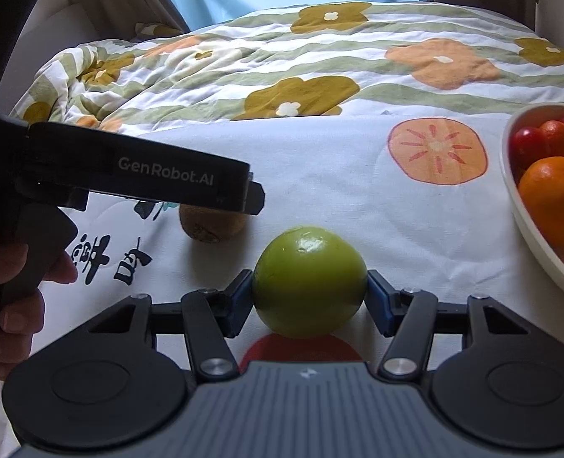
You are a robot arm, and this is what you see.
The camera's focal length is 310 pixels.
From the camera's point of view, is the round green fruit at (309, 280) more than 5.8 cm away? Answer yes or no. Yes.
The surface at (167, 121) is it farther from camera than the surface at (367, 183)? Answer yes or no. Yes.
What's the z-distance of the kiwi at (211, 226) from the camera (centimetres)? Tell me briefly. Around 18.8 cm.
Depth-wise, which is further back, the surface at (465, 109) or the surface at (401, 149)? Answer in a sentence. It would be the surface at (465, 109).
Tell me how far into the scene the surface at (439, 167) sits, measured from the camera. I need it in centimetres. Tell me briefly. Close to 20.4 cm.
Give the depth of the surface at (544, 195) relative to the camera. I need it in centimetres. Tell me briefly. 12.5 cm.
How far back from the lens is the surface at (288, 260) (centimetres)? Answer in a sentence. It's 11.8 cm away.
